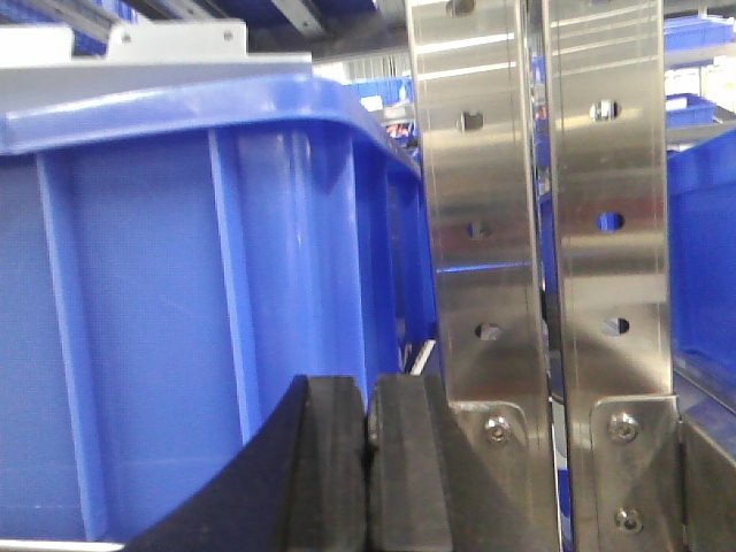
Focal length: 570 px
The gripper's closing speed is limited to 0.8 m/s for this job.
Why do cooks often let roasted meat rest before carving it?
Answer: Resting helps the meat hold on to more of its juices when it is cut.
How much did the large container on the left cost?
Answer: I can't tell from the photo.
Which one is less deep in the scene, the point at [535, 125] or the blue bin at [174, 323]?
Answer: blue bin at [174, 323]
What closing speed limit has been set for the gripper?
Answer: The gripper's closing speed limit is 0.8 m/s.
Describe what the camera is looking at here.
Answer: The view looks slightly upward at a shelving area with blue plastic containers on the left and right. Shiny perforated metal uprights stand between them, and dark gripper fingers show at the bottom. More shelving and blue items can be seen blurred in the background.
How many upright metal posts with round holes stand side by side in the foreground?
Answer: There are two of them.
